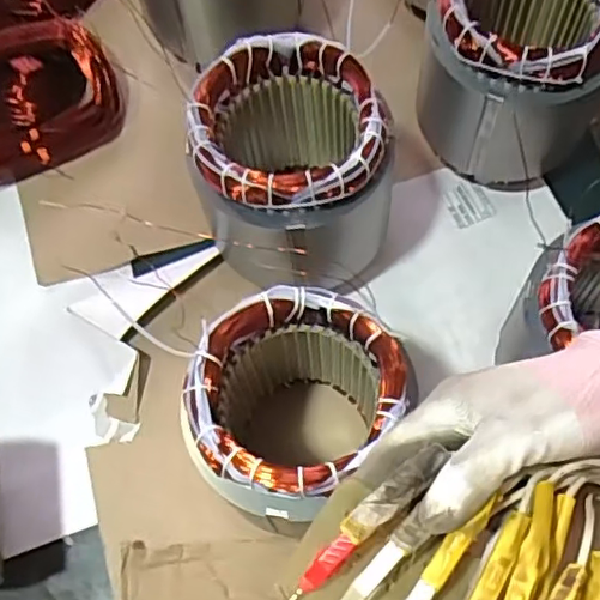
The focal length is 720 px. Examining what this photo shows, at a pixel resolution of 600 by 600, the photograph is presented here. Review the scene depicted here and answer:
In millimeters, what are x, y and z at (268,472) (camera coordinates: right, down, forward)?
(-18, 105, 421)

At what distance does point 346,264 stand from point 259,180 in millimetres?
153

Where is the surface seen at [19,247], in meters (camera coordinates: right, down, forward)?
(-0.260, -0.043, 0.697)

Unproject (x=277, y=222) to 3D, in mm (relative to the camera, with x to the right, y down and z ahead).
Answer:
(-15, -53, 538)

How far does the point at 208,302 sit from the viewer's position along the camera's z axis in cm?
66.2

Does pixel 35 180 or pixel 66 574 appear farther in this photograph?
pixel 35 180

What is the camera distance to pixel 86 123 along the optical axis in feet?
2.361

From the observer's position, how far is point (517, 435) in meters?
0.318

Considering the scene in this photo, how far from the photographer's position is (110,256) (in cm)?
68.8

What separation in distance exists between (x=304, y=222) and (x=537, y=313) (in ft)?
0.582

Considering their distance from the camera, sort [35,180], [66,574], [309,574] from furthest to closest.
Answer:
[35,180]
[66,574]
[309,574]

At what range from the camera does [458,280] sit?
663mm

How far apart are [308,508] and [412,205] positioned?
338 millimetres

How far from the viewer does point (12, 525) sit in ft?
1.888

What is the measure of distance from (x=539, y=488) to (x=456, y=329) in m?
0.308

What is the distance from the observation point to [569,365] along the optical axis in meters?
0.338

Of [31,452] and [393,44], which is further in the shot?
[393,44]

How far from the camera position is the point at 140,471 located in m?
0.599

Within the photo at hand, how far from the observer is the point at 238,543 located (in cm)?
56.0

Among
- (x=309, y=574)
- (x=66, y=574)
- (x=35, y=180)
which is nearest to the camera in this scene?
(x=309, y=574)

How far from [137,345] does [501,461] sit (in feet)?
1.284

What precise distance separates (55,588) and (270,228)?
0.335 meters
